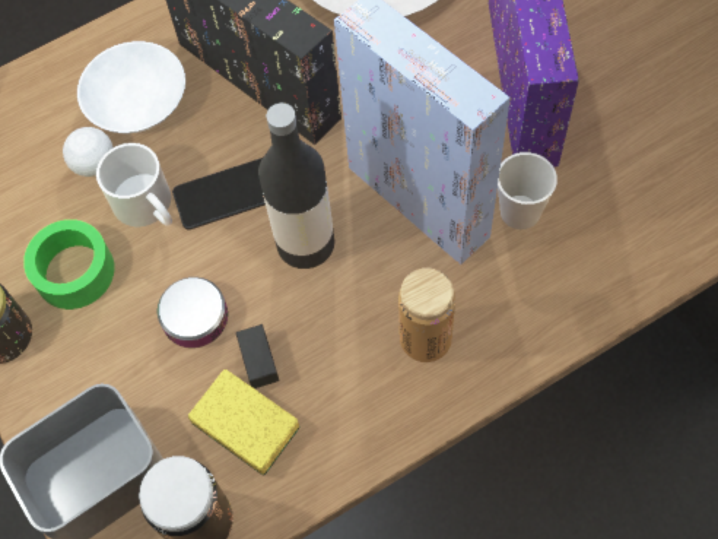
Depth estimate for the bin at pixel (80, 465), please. 1.3 m
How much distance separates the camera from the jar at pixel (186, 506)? 1.1 m
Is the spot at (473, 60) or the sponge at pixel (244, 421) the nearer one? the sponge at pixel (244, 421)
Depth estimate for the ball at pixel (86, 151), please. 1.4 m
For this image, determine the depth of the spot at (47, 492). 1.3 m
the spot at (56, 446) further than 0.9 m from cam yes
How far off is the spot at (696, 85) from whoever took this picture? 1.5 m
